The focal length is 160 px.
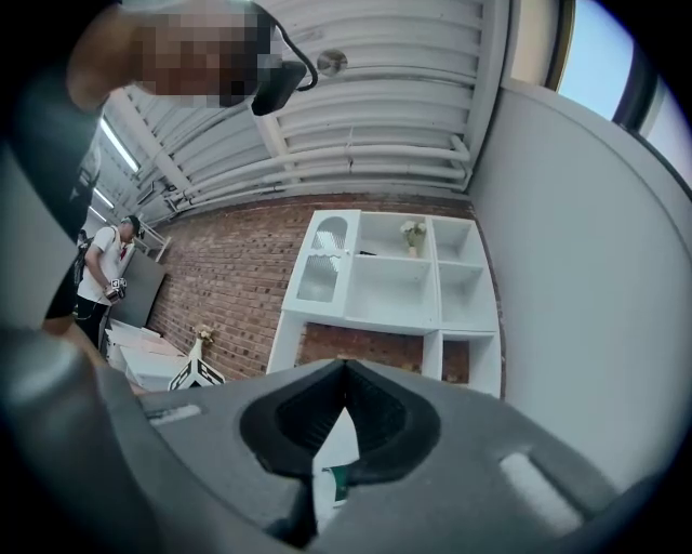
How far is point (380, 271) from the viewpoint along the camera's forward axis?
94.9 cm

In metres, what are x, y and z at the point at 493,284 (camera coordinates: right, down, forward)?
(1.152, 0.066, 1.026)

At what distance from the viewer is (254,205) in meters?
1.909

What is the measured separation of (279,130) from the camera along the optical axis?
1.393m

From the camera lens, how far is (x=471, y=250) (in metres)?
0.854

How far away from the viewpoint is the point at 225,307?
1232 mm

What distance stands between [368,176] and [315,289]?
133.3cm

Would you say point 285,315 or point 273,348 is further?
point 285,315

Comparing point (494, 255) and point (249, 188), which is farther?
point (249, 188)

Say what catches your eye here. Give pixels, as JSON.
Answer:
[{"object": "pack", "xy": [337, 479]}]

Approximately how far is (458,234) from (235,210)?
102.03 inches

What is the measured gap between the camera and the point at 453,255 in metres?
1.048

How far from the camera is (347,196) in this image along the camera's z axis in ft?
5.453

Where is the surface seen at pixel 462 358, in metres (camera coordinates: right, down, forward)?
(0.693, 0.496, 0.797)

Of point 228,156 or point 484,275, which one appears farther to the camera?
point 228,156

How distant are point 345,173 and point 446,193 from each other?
1074 mm

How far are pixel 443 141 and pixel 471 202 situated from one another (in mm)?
723

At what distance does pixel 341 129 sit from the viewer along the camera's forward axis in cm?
140.4
